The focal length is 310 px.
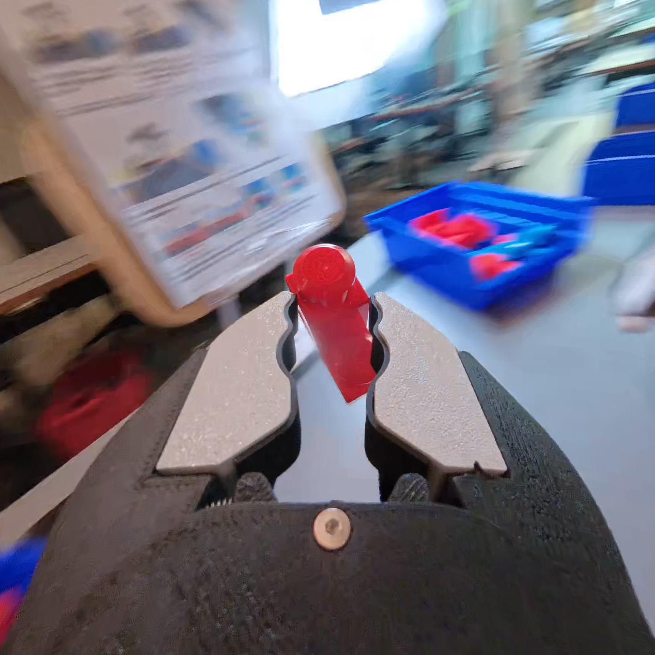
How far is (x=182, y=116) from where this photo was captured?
349 mm

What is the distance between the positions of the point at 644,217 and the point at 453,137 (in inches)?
156.52

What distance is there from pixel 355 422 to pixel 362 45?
667 millimetres

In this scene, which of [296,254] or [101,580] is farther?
[296,254]

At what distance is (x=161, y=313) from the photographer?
342 mm

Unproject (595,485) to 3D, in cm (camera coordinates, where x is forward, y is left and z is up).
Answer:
(26.2, -22.9, -13.3)

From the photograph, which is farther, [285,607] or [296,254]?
[296,254]

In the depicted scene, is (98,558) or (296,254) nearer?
(98,558)

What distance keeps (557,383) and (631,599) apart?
0.363 metres

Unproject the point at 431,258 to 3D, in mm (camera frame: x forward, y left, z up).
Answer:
(494, -170, 114)

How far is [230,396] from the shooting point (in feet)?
0.260

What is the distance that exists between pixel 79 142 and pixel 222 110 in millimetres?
164

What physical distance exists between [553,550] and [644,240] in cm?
68.8

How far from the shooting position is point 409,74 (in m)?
3.939

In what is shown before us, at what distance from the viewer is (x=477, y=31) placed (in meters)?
4.386

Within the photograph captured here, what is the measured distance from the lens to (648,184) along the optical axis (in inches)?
23.68

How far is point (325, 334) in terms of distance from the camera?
0.472ft

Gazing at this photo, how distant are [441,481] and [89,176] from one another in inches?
15.24

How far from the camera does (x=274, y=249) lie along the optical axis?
426 millimetres

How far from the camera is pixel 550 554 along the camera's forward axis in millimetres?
51

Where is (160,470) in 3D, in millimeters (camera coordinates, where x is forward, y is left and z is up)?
(64, 33, -28)
